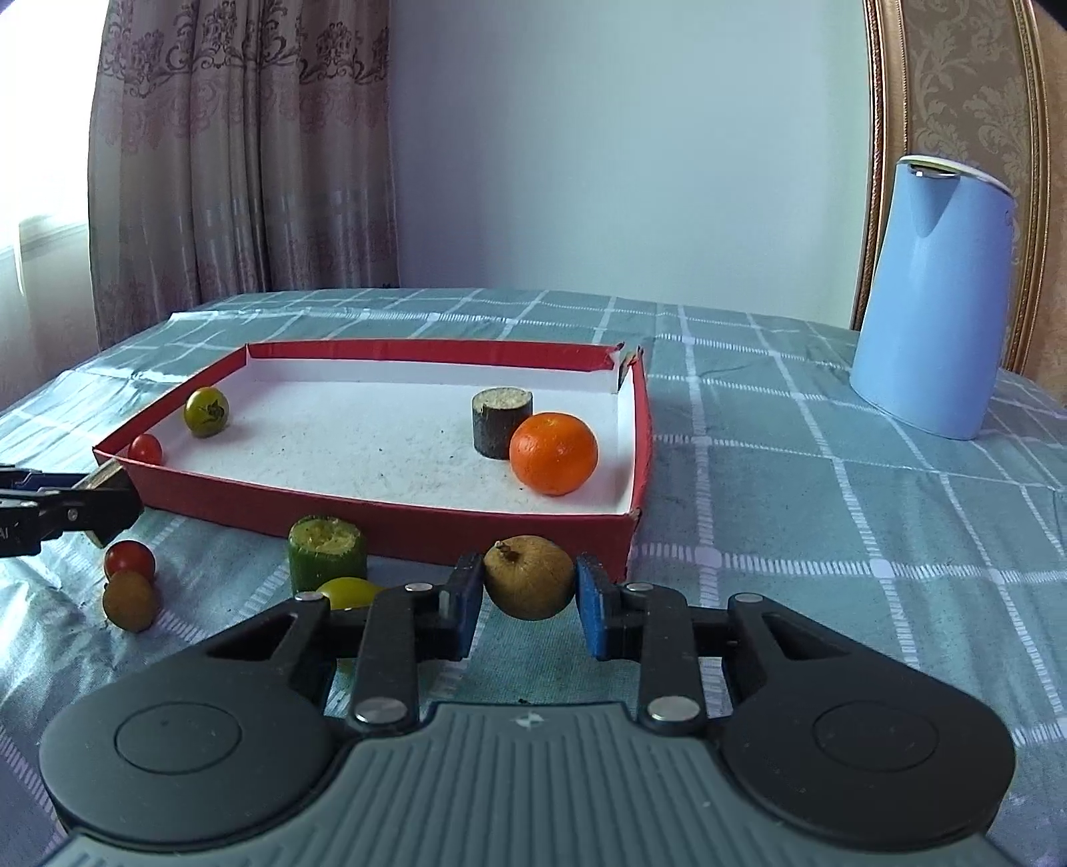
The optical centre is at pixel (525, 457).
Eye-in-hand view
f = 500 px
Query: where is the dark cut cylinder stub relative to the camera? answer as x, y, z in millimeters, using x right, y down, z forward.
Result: (-15, -18, 262)
